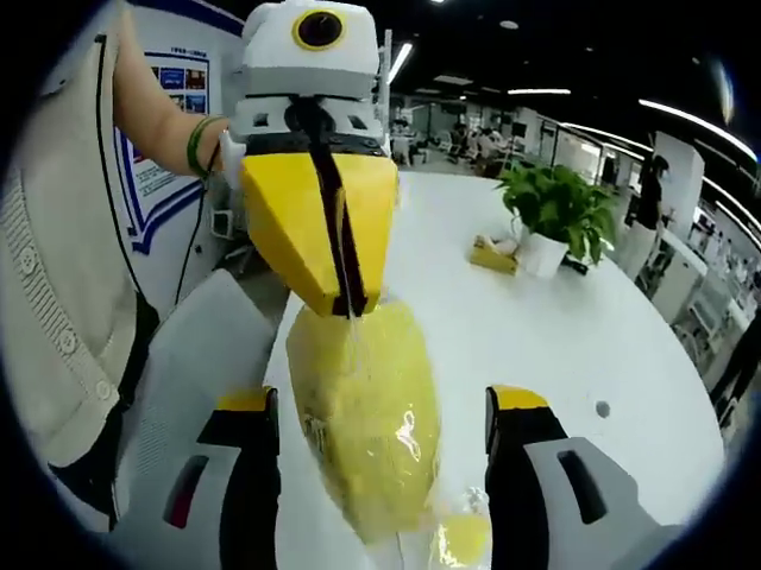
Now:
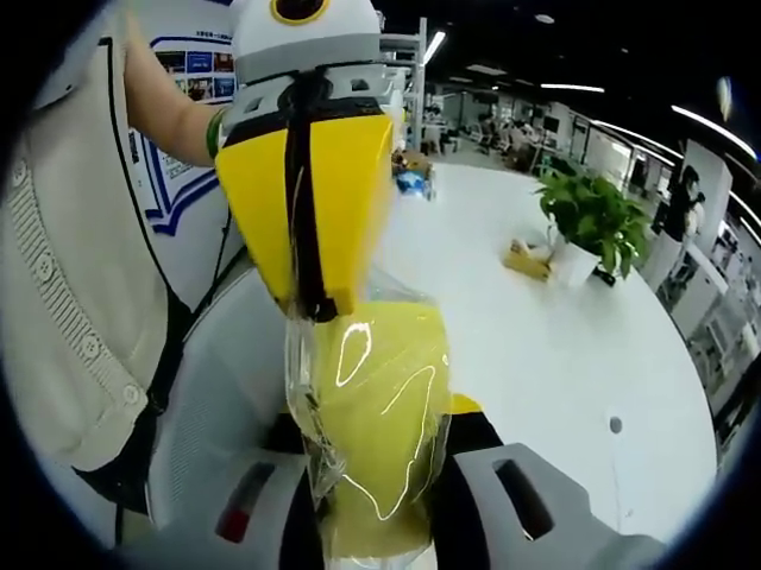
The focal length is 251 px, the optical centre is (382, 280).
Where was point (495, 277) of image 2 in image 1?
[462, 274]
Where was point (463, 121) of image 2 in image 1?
[431, 133]
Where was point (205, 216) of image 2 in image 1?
[176, 236]
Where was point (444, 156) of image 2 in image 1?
[413, 166]
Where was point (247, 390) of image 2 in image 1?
[212, 393]
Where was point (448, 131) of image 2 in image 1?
[417, 142]
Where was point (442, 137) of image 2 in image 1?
[411, 149]
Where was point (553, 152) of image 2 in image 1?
[522, 157]
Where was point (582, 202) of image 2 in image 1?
[544, 192]
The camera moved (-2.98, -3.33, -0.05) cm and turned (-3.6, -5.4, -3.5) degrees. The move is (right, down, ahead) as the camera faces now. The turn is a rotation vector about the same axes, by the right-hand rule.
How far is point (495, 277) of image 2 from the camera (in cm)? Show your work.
Match in image 1: (462, 274)
Lens distortion: too large to triangulate
Estimated depth ≈ 60.2 cm
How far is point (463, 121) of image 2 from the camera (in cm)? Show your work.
Match in image 1: (431, 133)
Lens distortion: too large to triangulate
Estimated depth ≈ 479.8 cm
